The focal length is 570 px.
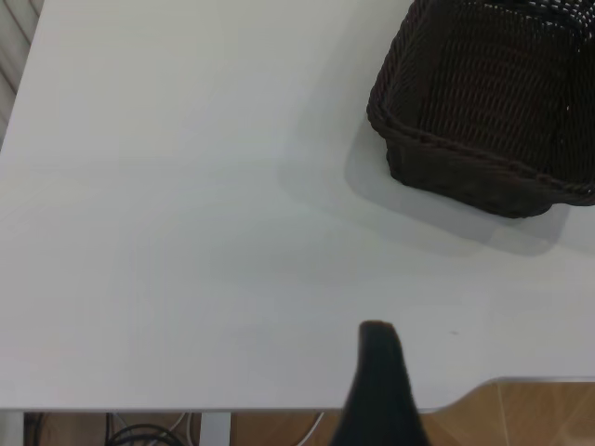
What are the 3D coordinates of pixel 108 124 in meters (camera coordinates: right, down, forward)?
(-0.194, -0.104, 0.568)

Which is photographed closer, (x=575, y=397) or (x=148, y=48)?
(x=148, y=48)

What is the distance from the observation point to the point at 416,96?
559mm

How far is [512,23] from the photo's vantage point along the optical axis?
2.031 ft

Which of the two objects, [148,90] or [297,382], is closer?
[297,382]

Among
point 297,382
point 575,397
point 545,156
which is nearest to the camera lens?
point 297,382

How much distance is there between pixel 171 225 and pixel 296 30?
0.865ft

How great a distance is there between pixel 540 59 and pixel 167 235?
42.0cm

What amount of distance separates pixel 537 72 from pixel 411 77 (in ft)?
0.515

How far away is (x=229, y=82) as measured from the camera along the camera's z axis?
59.3cm

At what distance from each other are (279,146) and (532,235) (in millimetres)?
250

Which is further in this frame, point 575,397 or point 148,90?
point 575,397

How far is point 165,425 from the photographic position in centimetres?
123.0

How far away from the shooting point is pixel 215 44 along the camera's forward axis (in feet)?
2.020

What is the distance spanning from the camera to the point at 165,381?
46.0 centimetres

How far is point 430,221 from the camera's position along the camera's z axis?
0.523 meters

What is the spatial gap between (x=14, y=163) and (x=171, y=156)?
0.485ft

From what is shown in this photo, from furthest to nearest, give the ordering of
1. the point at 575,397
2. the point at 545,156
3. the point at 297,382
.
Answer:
the point at 575,397, the point at 545,156, the point at 297,382

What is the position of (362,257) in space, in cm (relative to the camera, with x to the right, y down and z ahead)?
(5.2, 2.5, 50.7)

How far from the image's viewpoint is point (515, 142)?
0.552 metres

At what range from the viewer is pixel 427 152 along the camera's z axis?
1.474 ft

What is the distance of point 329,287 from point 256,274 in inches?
2.58

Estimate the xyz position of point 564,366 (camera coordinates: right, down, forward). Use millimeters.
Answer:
(211, 111, 466)
